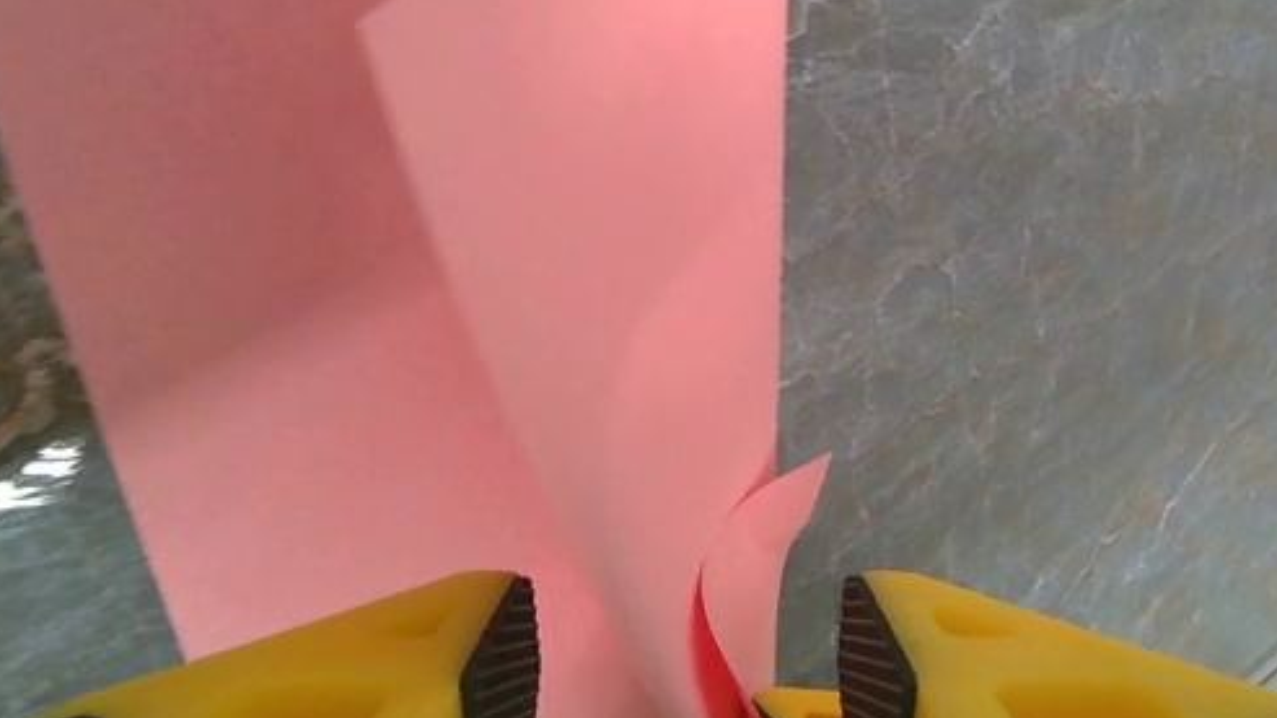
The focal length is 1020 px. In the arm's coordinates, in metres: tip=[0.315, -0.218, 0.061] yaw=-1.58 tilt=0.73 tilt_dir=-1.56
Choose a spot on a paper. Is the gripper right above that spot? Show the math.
Paper: pixel (402, 169)
Where the gripper would land: (424, 397)
Gap right in the image ≈ 0.002 m
Gap up in the image ≈ 0.031 m
Image right, in the arm's axes = (cos(yaw), sin(yaw)) = (cos(-1.58), sin(-1.58)) = (-0.009, -1.000)
Image up, in the arm's axes = (-sin(yaw), cos(yaw)) = (1.000, -0.009)
Move = gap right * image right + gap up * image up = 0.002 * (-0.009, -1.000) + 0.031 * (1.000, -0.009) = (0.031, -0.002) m
New position = tip + move = (0.315, -0.218) + (0.031, -0.002) = (0.346, -0.220) m
Distance to move = sqrt(0.031^2 + (-0.002)^2) = 0.031 m
Lined up (within 0.02 m)? 0.031 >= 0.02, so no
